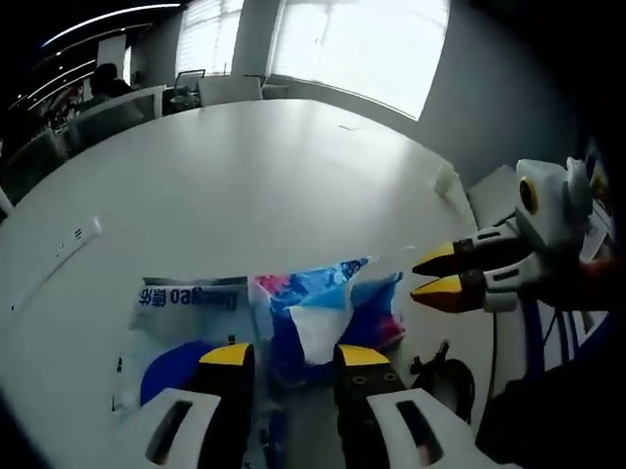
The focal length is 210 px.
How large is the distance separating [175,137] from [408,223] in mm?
593

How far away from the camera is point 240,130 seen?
1.550 feet

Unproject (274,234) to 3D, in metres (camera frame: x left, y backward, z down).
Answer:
(0.036, -0.242, -0.018)

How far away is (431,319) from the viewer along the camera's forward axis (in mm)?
198

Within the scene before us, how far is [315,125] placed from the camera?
1.900 ft

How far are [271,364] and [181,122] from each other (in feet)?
2.475

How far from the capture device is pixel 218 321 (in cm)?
15.1

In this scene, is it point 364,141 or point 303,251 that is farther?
point 364,141

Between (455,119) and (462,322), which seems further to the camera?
(455,119)

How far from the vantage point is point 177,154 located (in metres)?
0.353

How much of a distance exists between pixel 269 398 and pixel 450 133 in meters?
2.086

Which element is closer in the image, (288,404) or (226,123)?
(288,404)

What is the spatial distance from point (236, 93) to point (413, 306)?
1370 mm

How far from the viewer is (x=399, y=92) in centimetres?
138.4

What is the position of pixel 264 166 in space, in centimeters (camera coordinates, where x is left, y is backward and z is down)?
(7.1, -34.4, -14.7)

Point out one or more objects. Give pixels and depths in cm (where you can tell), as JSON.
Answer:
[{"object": "white round table", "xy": [293, 166], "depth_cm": 35.8}, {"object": "thin white strip", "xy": [59, 249]}]

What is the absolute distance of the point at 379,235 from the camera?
271 millimetres

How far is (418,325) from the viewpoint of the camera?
7.53 inches
